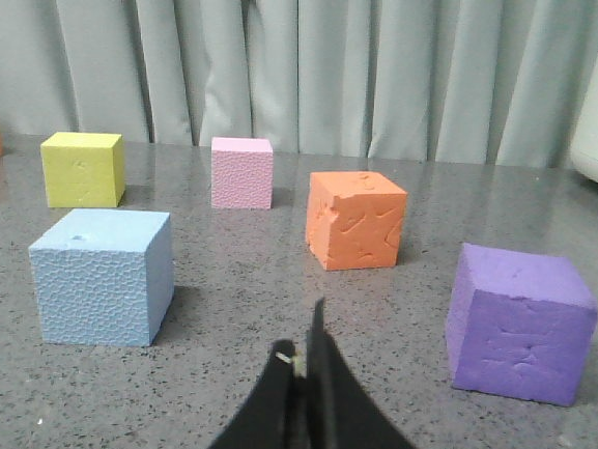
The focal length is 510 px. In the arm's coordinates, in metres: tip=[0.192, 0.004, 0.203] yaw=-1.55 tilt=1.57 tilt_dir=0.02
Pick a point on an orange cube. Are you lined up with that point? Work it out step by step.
Orange cube: pixel (354, 206)
Where the gripper would land if it went straight down: below the image
Error right in the image: about 0.039 m
Error up in the image: about 0.263 m
Image right, in the arm's axes = (cos(yaw), sin(yaw)) = (cos(-1.55), sin(-1.55)) = (0.021, -1.000)
Image up, in the arm's axes = (-sin(yaw), cos(yaw)) = (1.000, 0.021)
Move = error right * image right + error up * image up = 0.039 * (0.021, -1.000) + 0.263 * (1.000, 0.021) = (0.264, -0.033) m
Goal = tip + move = (0.192, 0.004) + (0.264, -0.033) = (0.456, -0.029) m
Length of the move = sqrt(0.264^2 + (-0.033)^2) = 0.266 m
Lined up (within 0.02 m)? 0.266 >= 0.02, so no
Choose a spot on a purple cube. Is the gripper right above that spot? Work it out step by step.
Purple cube: pixel (522, 313)
Where the gripper would land if it went straight down: below the image
Error right in the image: about 0.107 m
Error up in the image: about 0.123 m
Image right, in the arm's axes = (cos(yaw), sin(yaw)) = (cos(-1.55), sin(-1.55)) = (0.021, -1.000)
Image up, in the arm's axes = (-sin(yaw), cos(yaw)) = (1.000, 0.021)
Move = error right * image right + error up * image up = 0.107 * (0.021, -1.000) + 0.123 * (1.000, 0.021) = (0.125, -0.104) m
Goal = tip + move = (0.192, 0.004) + (0.125, -0.104) = (0.317, -0.100) m
Length of the move = sqrt(0.125^2 + (-0.104)^2) = 0.163 m
Lined up (within 0.02 m)? 0.163 >= 0.02, so no
